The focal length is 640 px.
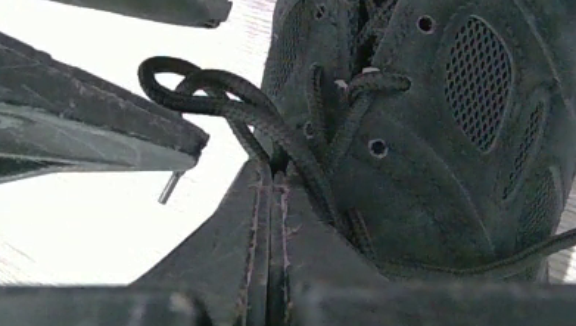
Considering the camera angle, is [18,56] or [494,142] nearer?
[18,56]

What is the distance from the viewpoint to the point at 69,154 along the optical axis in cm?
12.0

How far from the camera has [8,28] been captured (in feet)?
1.150

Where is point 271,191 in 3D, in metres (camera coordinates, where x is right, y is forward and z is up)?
(-0.003, 0.125, -0.005)

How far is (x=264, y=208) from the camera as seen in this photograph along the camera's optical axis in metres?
0.114

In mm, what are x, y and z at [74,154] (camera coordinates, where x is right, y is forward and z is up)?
(-40, 120, 2)

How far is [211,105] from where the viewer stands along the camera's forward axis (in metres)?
0.127

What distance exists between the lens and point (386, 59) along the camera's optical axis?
0.470 ft

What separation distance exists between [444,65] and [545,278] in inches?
2.84

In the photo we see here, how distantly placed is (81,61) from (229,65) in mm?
97

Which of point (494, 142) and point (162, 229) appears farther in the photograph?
point (162, 229)

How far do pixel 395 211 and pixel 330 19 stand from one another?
0.049m

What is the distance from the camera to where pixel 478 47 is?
14.5 cm

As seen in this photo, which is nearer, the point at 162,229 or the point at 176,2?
the point at 176,2

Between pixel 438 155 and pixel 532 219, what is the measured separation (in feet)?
0.121

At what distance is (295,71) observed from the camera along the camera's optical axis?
0.536 feet

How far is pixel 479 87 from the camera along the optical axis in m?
0.146

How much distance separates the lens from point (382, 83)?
0.140m

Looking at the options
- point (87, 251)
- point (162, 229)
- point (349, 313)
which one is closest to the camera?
point (349, 313)

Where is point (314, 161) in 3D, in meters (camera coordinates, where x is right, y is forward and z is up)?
(0.005, 0.133, 0.001)

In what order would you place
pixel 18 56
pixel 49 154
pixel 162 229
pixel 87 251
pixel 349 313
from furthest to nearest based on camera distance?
pixel 87 251, pixel 162 229, pixel 49 154, pixel 18 56, pixel 349 313

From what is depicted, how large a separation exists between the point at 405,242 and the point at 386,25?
51 mm

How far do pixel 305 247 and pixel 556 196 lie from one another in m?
0.098
